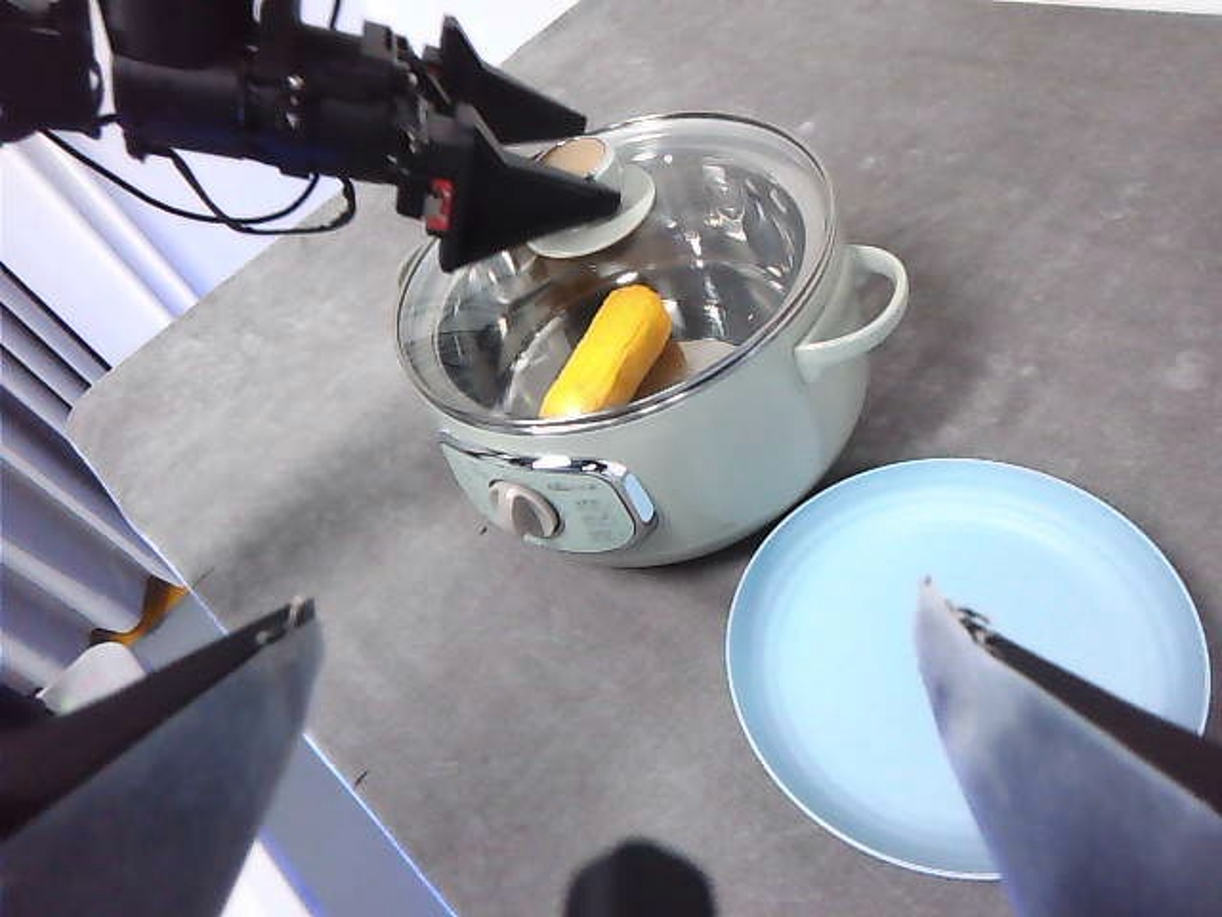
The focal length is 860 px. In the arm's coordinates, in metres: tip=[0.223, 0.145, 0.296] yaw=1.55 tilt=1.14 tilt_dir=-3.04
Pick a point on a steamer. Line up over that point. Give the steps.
Steamer: at (659, 411)
Where the gripper would land: below the image
Gap right in the image ~ -0.022 m
Gap up in the image ~ 0.203 m
Image right, in the arm's axes = (cos(yaw), sin(yaw)) = (cos(1.55), sin(1.55)) = (0.021, 1.000)
Image up, in the arm's axes = (-sin(yaw), cos(yaw)) = (-1.000, 0.021)
Move = gap right * image right + gap up * image up = -0.022 * (0.021, 1.000) + 0.203 * (-1.000, 0.021) = (-0.203, -0.018) m
New position = tip + move = (0.223, 0.145) + (-0.203, -0.018) = (0.020, 0.127) m
Distance to move = sqrt((-0.203)**2 + (-0.018)**2) = 0.204 m
Lined up before moving (within 0.02 m)? 0.204 >= 0.02, so no
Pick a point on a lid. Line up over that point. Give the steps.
Lid: at (632, 260)
Where the gripper would land: below the image
Gap right in the image ~ -0.045 m
Gap up in the image ~ 0.395 m
Image right, in the arm's axes = (cos(yaw), sin(yaw)) = (cos(1.55), sin(1.55)) = (0.021, 1.000)
Image up, in the arm's axes = (-sin(yaw), cos(yaw)) = (-1.000, 0.021)
Move = gap right * image right + gap up * image up = -0.045 * (0.021, 1.000) + 0.395 * (-1.000, 0.021) = (-0.396, -0.037) m
New position = tip + move = (0.223, 0.145) + (-0.396, -0.037) = (-0.173, 0.108) m
Distance to move = sqrt((-0.396)**2 + (-0.037)**2) = 0.398 m
Lined up before moving (within 0.02 m)? 0.398 >= 0.02, so no
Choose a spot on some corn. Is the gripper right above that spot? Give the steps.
Corn: at (604, 354)
Where the gripper would land: below the image
Gap right in the image ~ -0.061 m
Gap up in the image ~ 0.303 m
Image right, in the arm's axes = (cos(yaw), sin(yaw)) = (cos(1.55), sin(1.55)) = (0.021, 1.000)
Image up, in the arm's axes = (-sin(yaw), cos(yaw)) = (-1.000, 0.021)
Move = gap right * image right + gap up * image up = -0.061 * (0.021, 1.000) + 0.303 * (-1.000, 0.021) = (-0.304, -0.055) m
New position = tip + move = (0.223, 0.145) + (-0.304, -0.055) = (-0.081, 0.090) m
Distance to move = sqrt((-0.304)**2 + (-0.055)**2) = 0.309 m
Lined up (within 0.02 m)? 0.309 >= 0.02, so no
